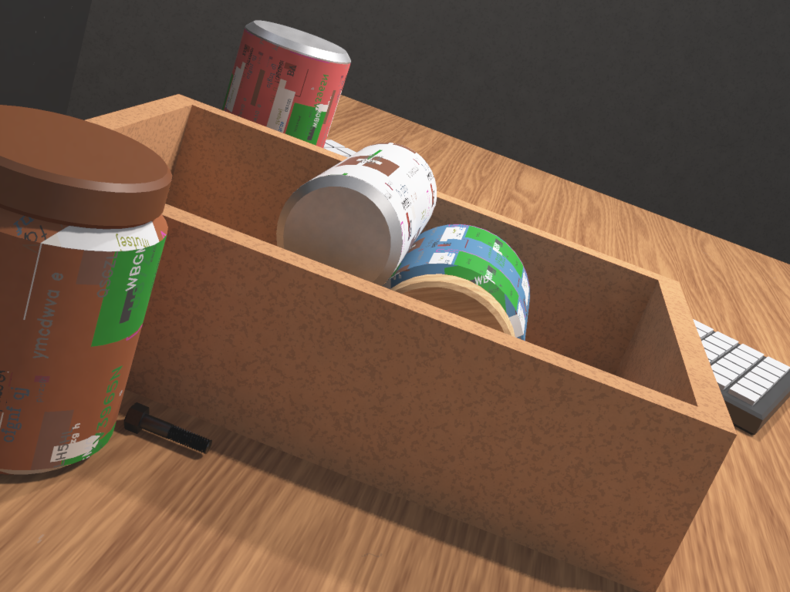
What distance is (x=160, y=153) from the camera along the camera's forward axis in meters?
0.534

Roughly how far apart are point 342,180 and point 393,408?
0.095m

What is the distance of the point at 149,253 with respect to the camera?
318 mm

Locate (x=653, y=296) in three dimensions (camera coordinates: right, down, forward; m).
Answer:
(0.139, 0.000, 0.536)

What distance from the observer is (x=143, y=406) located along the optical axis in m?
0.374

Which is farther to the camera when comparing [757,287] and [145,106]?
[757,287]

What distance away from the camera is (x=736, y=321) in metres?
0.823

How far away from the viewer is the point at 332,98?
596 mm

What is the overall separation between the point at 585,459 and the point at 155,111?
28.6cm

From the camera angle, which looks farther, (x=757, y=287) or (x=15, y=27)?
(x=15, y=27)

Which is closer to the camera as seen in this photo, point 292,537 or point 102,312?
point 102,312

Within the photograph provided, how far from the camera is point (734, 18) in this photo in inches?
154.38

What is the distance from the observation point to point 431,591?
0.344 m

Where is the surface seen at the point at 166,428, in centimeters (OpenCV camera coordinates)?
(-8.5, 4.9, 37.1)

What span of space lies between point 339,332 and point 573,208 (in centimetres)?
68.8

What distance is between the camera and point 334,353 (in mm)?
381

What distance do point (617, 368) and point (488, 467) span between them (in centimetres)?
19.8
